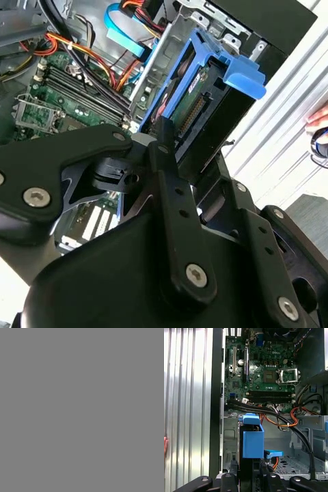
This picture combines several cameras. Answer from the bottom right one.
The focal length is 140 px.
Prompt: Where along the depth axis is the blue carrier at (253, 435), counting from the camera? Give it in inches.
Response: 4.8 inches

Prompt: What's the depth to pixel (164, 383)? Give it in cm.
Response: 43.5 centimeters

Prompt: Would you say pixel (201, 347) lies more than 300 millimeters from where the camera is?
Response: Yes

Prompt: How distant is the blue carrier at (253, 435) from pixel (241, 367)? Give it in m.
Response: 0.356 meters

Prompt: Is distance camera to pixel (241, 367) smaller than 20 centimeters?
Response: No

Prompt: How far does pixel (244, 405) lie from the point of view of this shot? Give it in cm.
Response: 36.5 centimeters

